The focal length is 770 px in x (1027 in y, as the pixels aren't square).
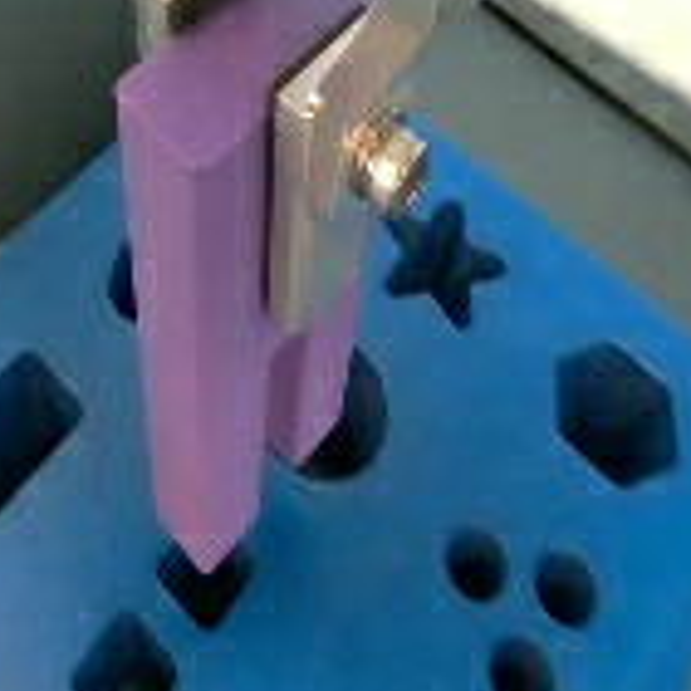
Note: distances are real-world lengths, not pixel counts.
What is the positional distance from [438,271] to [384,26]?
20.3cm

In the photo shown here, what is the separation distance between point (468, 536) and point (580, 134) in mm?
219

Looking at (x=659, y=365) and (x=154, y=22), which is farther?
(x=659, y=365)

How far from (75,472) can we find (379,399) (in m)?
0.100

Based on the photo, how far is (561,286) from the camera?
11.26 inches

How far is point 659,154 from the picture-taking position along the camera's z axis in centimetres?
40.6

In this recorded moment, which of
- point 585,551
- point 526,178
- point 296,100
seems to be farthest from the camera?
point 526,178

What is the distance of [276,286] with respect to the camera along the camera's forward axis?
141 mm

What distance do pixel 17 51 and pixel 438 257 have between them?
179mm

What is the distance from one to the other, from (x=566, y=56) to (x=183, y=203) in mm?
343

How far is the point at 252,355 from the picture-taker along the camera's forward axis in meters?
0.153

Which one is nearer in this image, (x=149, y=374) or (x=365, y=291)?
(x=149, y=374)

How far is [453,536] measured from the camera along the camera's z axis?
23.5 centimetres

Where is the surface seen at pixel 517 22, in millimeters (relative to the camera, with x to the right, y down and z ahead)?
(90, -130, 434)

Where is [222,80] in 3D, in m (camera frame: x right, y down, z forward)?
(-0.020, -0.032, 0.123)

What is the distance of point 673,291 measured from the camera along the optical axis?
36.6 cm

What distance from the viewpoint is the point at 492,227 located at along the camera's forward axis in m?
0.293

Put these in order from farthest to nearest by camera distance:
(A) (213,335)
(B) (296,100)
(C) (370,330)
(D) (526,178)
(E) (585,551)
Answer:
(D) (526,178), (C) (370,330), (E) (585,551), (A) (213,335), (B) (296,100)

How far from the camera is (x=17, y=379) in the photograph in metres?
0.235

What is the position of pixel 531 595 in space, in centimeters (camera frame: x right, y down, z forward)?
(5.3, 5.4, 23.0)

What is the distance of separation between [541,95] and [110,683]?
30.7 cm

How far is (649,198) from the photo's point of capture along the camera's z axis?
0.390 meters

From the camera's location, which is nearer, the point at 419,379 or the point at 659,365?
the point at 419,379
